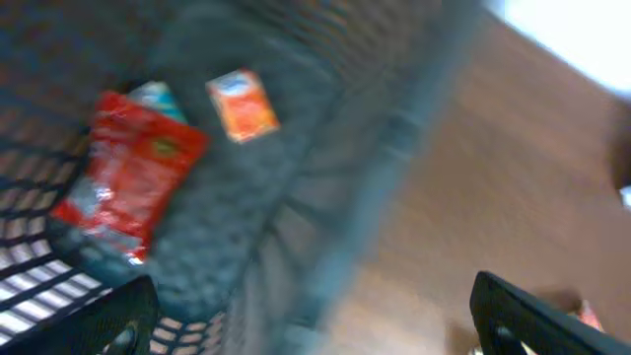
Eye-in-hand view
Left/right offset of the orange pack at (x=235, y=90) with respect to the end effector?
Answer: Left by 96 mm.
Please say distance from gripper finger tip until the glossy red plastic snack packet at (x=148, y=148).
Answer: Roughly 317 mm.
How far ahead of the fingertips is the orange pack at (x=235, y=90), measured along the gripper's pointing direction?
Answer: Roughly 313 mm.
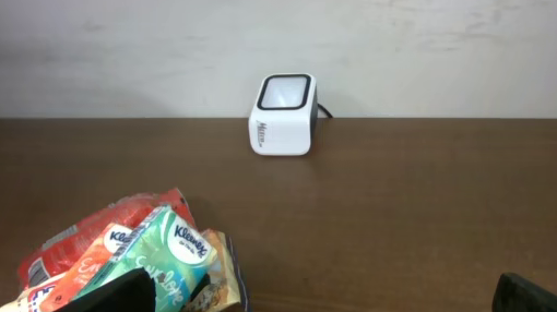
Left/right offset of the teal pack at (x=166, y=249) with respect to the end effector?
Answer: Left by 104 mm.
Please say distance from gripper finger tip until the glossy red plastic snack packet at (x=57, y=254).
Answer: Roughly 317 mm.
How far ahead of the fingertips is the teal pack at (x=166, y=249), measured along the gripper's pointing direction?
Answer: Roughly 116 mm.
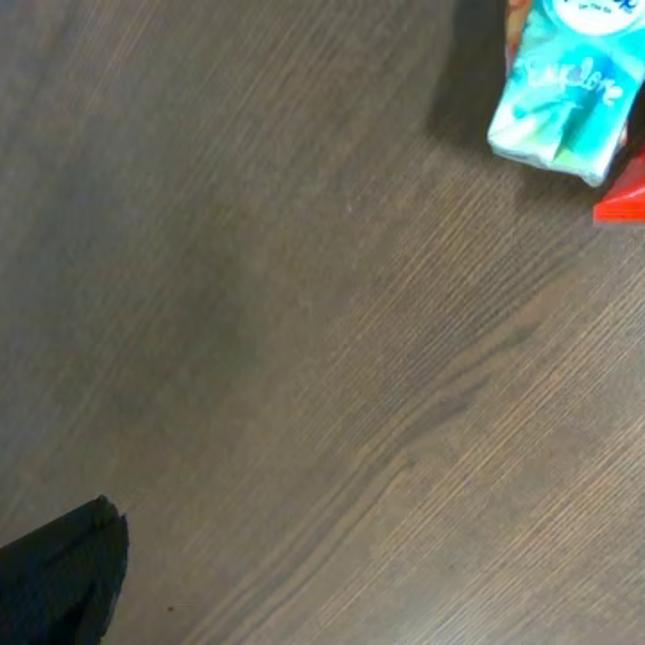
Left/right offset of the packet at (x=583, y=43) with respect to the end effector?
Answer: Right by 72 mm.
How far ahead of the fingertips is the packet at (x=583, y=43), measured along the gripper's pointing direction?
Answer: Roughly 188 mm.
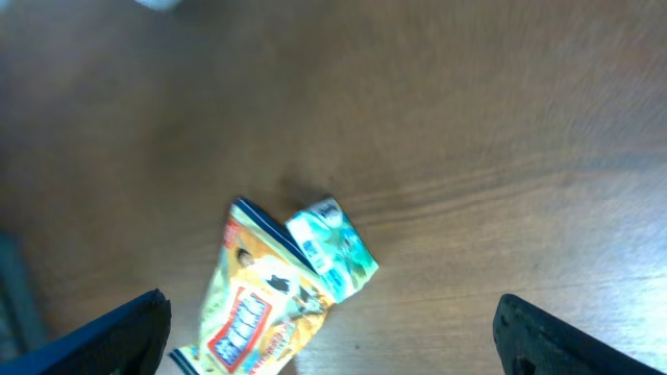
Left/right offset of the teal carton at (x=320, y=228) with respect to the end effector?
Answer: Left by 10 mm.
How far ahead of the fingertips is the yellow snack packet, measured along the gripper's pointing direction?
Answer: Roughly 174 mm.
